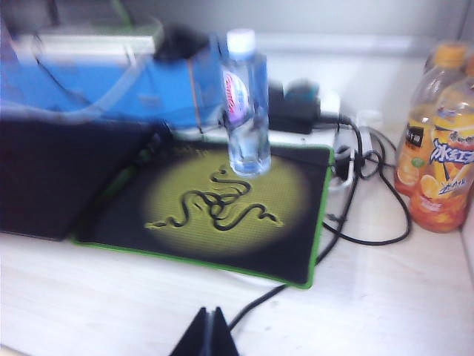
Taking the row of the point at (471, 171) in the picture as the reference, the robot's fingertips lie below it.
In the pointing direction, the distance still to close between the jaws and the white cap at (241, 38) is 33.6 centimetres.
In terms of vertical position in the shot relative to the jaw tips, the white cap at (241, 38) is further up.
